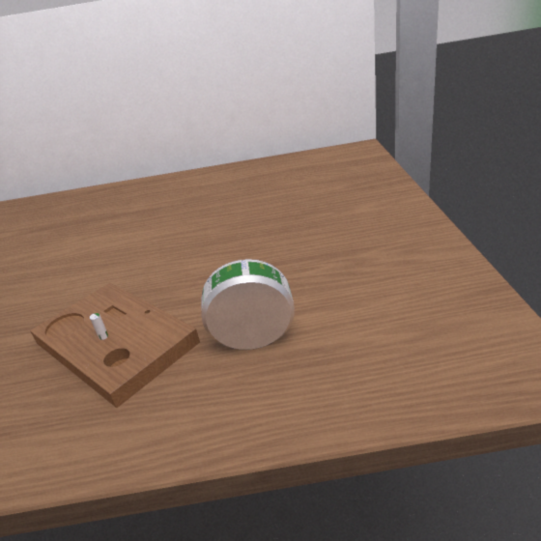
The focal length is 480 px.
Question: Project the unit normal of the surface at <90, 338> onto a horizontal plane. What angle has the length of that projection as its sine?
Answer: 0 deg

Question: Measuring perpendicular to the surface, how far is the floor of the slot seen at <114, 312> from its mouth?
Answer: 0.4 cm

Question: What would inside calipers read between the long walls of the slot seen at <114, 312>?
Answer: 1.2 cm

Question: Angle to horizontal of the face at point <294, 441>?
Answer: 0 deg

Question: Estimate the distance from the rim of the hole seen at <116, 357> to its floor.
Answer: 1.4 cm

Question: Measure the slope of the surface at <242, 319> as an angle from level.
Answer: 90 deg

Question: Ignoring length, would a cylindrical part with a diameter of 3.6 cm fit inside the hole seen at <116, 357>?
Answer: no

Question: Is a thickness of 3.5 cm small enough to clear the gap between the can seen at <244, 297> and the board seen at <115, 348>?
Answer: no

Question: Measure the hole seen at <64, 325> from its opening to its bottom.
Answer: 0.4 cm

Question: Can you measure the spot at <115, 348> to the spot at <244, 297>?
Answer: 14.2 cm

